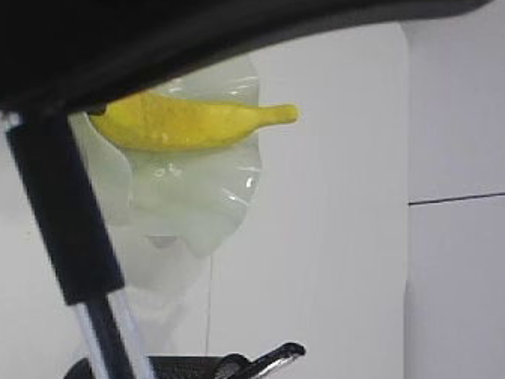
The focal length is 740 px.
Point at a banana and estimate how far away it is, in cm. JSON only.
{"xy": [145, 122], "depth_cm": 46.6}
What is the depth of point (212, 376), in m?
0.404
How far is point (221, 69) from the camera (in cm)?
57.5
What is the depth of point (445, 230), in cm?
114.5
